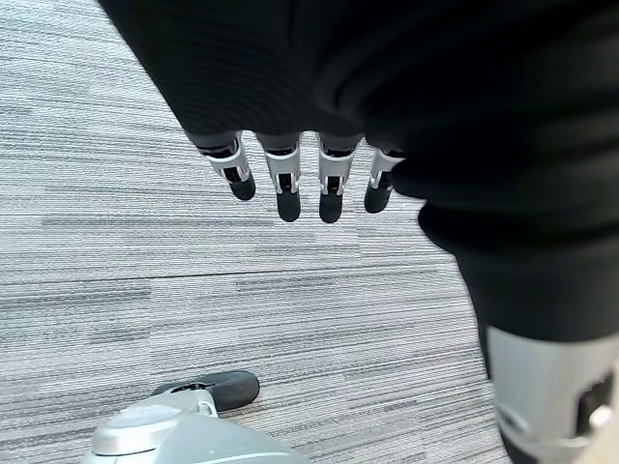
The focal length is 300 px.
- Compute the depth of point column 327, row 204 in camera coordinates. Report lengths in mm. A rough figure will do. Return JSON.
- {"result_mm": 186}
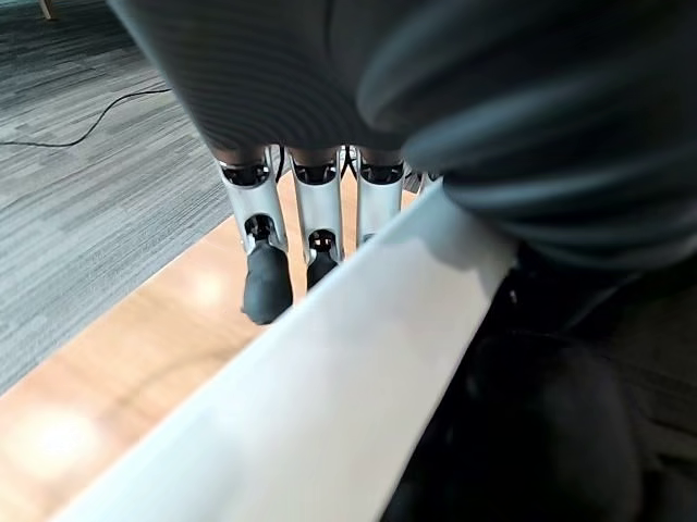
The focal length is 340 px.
- Compute the depth of point column 632, row 493 in camera coordinates. Report lengths in mm. A rough figure will do. Return JSON.
- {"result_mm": 72}
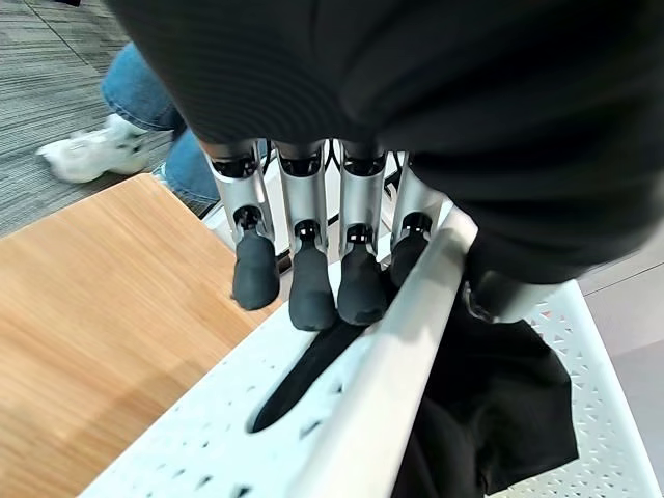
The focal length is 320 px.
- Compute the depth of point column 227, row 446 in camera coordinates. Report lengths in mm. A rough figure will do. Return JSON.
- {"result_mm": 127}
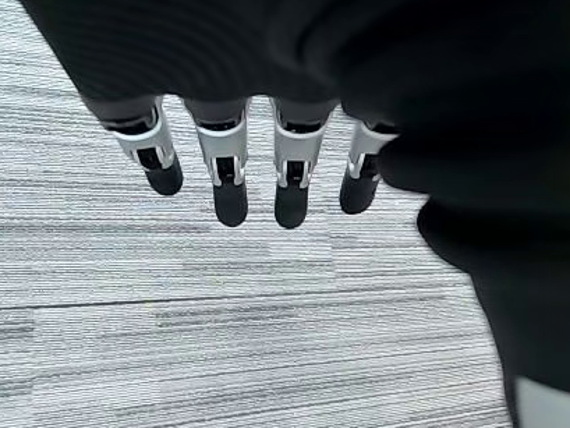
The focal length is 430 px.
- Compute the depth of point column 321, row 261 in camera coordinates. Report lengths in mm. A rough figure will do. Return JSON.
- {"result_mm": 625}
